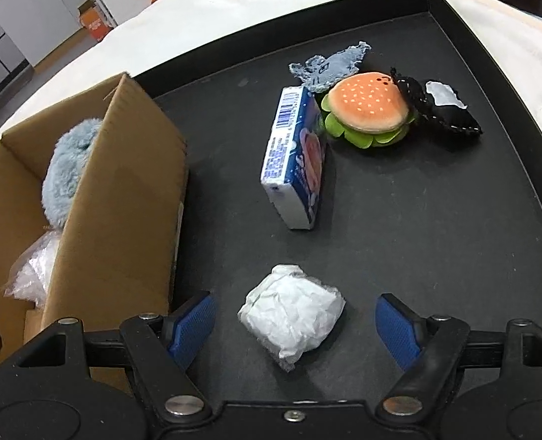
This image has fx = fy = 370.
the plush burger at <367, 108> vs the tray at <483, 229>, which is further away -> The plush burger.
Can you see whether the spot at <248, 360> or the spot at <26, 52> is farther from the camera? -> The spot at <26, 52>.
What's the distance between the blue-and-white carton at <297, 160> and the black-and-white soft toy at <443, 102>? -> Roughly 0.098 m.
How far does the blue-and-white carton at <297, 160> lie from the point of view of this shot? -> Roughly 0.190 m.
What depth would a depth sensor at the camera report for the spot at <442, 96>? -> Roughly 0.199 m.
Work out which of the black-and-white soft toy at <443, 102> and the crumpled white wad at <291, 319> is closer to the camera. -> The crumpled white wad.
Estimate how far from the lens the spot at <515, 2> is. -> Roughly 0.391 m.
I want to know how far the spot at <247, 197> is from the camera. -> Roughly 0.248 m.
